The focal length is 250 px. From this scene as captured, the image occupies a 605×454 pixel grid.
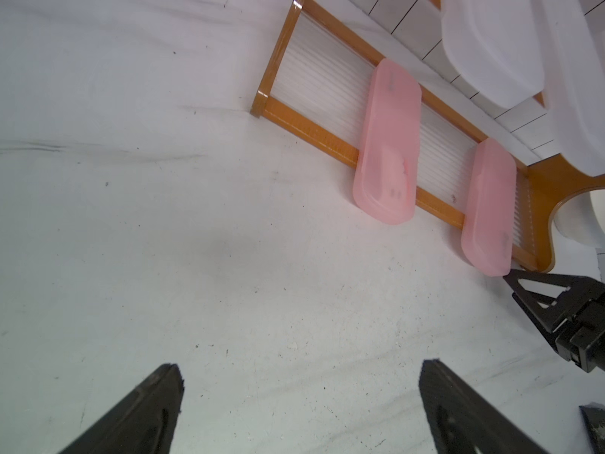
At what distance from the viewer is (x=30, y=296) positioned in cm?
15.3

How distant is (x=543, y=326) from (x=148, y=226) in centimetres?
42.0

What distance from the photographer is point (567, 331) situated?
28.2 cm

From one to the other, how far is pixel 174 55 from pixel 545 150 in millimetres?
727

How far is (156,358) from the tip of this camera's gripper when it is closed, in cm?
13.5

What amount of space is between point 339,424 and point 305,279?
0.407 ft

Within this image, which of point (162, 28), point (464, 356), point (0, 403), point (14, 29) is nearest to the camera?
point (0, 403)

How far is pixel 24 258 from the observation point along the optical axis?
155mm

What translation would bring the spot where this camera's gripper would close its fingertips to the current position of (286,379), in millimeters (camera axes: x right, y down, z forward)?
(-10, 71, 122)

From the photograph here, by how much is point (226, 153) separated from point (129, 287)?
132mm

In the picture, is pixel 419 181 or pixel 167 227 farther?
pixel 419 181

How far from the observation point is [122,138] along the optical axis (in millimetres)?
198

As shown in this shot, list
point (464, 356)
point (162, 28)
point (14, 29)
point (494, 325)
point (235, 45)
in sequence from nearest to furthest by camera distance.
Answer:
point (14, 29) → point (162, 28) → point (235, 45) → point (464, 356) → point (494, 325)

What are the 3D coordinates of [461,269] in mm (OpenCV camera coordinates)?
(216, 55, 359)

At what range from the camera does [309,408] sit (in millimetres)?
220

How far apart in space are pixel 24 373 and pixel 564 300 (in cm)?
47.6

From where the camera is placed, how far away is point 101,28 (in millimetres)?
210

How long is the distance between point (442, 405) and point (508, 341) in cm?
38.6

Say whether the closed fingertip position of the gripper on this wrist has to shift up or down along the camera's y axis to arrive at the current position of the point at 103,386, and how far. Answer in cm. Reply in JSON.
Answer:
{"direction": "down", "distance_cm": 4.7}

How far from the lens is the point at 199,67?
0.798 ft

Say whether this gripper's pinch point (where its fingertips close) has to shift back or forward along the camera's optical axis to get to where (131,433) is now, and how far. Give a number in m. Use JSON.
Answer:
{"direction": "back", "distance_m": 0.034}

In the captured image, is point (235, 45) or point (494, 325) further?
point (494, 325)

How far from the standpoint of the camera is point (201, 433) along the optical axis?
0.180 m

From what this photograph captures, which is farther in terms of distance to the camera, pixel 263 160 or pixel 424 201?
pixel 424 201

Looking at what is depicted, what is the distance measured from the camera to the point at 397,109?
33.6cm

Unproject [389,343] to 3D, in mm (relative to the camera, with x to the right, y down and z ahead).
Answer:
(91, 116, 275)

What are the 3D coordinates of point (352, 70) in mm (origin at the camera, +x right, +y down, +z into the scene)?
(64, -191, 336)
